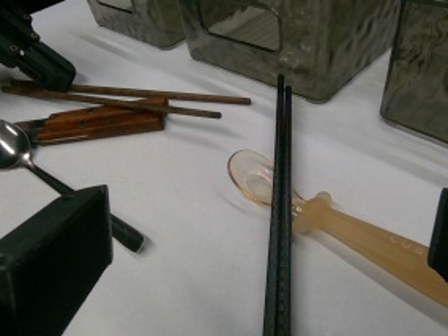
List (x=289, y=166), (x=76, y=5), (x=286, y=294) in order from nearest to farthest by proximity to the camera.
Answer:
(x=286, y=294)
(x=289, y=166)
(x=76, y=5)

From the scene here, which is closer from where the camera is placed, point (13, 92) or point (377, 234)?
point (377, 234)

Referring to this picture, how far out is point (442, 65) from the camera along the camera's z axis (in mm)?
170

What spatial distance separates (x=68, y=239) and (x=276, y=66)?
0.211 m

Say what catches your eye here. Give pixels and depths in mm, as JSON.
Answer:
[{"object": "amber plastic spoon", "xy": [366, 248], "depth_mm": 149}]

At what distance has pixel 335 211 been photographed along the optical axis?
6.52 inches

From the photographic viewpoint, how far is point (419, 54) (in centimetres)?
17.6

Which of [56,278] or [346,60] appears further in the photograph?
[346,60]

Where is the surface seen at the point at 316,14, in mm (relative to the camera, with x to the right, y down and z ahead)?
(54, -90, 201)

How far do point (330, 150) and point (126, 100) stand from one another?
0.175 m

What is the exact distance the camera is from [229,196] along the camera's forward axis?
0.196m

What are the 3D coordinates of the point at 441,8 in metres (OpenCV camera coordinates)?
(0.101, -0.074, 0.157)

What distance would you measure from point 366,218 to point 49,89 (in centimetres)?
28.5

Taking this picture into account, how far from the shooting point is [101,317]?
0.158 metres

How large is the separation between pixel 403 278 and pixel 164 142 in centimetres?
16.7

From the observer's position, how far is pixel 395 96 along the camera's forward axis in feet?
0.660

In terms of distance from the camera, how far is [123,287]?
0.548ft

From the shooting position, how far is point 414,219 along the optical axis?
0.538 ft
